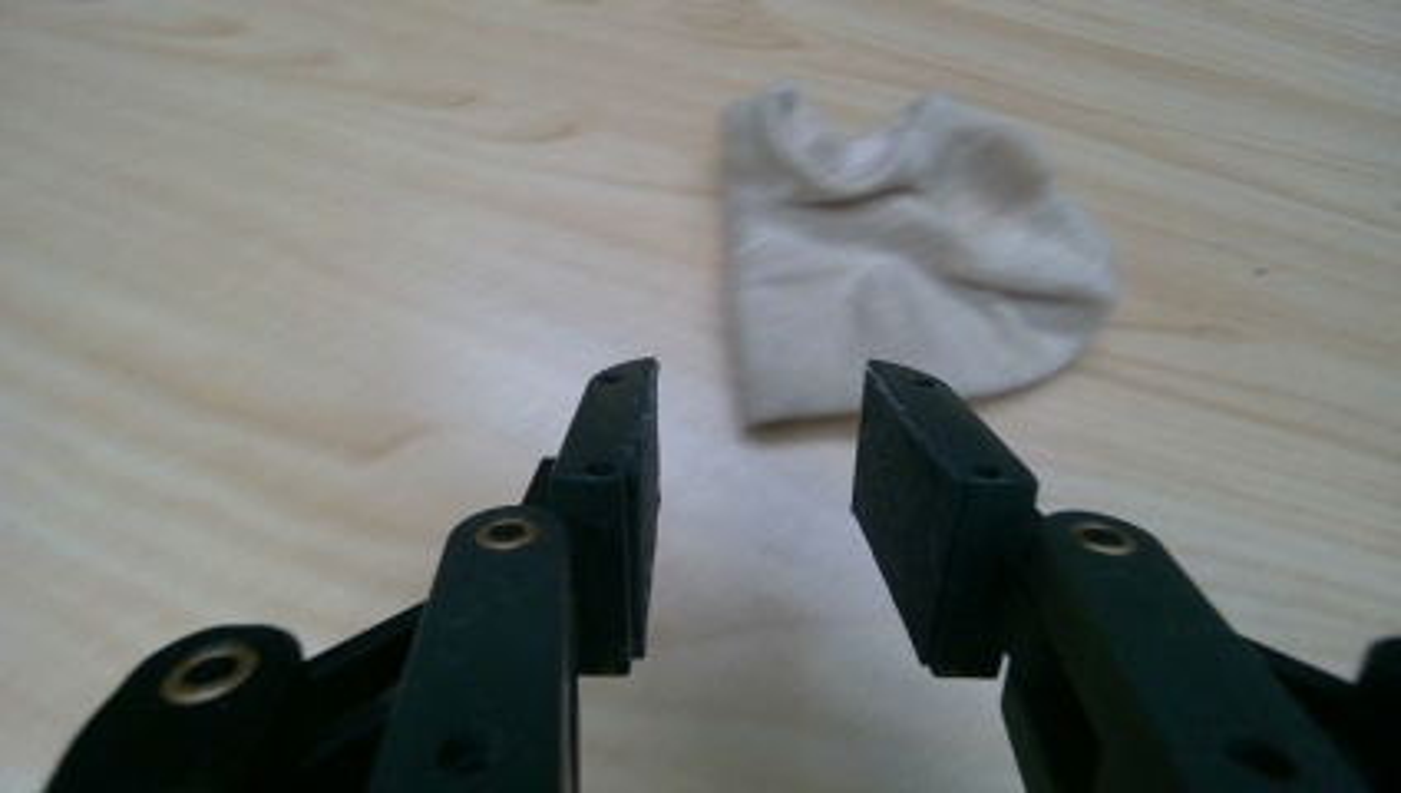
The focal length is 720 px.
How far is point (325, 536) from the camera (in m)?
0.144
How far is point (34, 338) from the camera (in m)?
0.166
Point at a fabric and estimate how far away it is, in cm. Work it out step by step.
Location: (920, 259)
Opposite edges: (731, 260), (1085, 218)
Span in pixels = √((1085 − 731)² + (260 − 218)²) = 356 px
True span ≈ 8.1 cm
Depth = focal length × true span ÷ span in pixels = 720 × 8.1 ÷ 356 = 16.4 cm
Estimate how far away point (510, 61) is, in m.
0.216
